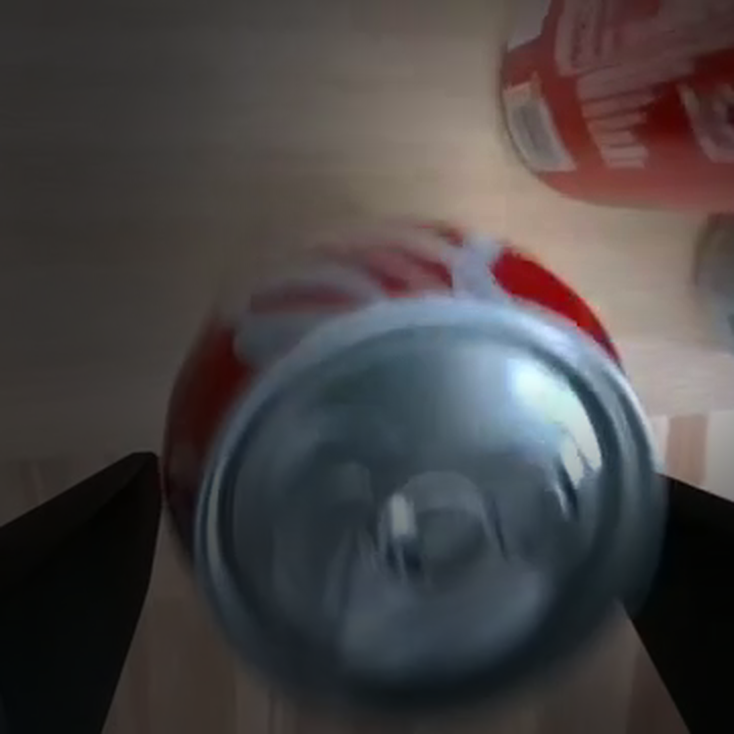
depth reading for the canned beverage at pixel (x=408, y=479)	3.2in
